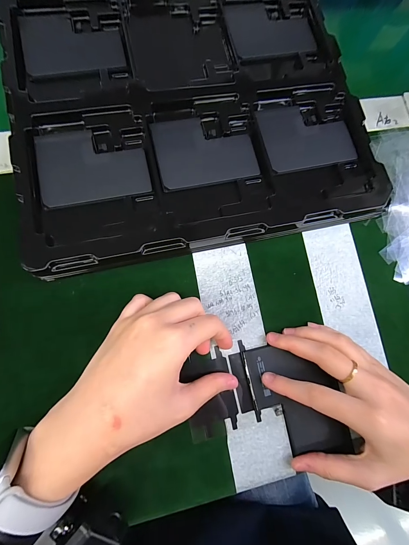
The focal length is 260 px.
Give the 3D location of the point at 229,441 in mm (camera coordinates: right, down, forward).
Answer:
(21, 140, 213)

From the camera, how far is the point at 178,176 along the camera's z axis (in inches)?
9.14

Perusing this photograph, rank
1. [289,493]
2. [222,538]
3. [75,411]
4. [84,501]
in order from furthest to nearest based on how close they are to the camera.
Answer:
[289,493], [222,538], [84,501], [75,411]

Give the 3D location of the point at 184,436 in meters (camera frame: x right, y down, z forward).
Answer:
(-0.016, 0.135, 0.211)

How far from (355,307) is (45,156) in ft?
1.024

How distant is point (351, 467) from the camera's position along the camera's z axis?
195mm

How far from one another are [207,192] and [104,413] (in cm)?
18.8

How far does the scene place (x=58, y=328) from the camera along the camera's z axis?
8.67 inches

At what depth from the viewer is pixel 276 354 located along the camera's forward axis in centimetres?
22.1

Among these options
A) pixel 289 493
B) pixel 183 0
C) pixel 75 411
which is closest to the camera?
pixel 75 411

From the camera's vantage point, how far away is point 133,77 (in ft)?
0.803

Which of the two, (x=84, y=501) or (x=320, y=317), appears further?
(x=320, y=317)

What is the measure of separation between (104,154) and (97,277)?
11.0 cm

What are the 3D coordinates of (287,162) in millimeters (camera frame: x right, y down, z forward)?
(78, -104, 242)

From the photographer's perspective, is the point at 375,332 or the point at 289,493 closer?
the point at 375,332

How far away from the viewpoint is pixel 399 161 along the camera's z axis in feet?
0.913

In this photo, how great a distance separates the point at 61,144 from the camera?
0.744ft

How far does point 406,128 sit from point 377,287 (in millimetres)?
192

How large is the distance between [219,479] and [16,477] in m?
0.144

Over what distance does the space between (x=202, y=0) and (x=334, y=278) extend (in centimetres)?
31.9

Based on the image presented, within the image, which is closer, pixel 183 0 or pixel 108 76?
pixel 108 76

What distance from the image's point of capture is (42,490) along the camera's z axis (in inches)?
5.63

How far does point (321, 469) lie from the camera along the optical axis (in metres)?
0.198
